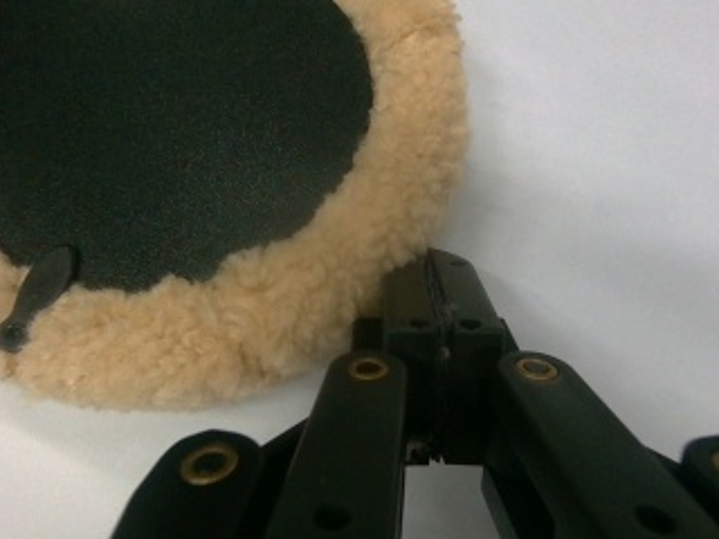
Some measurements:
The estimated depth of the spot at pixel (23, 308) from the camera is 4.0 inches.
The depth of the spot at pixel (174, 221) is 4.5 inches.
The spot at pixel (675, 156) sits 5.0 inches from the camera.
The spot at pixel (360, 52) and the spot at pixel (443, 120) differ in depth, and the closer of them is the spot at pixel (443, 120).
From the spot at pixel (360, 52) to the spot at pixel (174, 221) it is 2.6 inches.
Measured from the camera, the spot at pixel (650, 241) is 4.7 inches away.
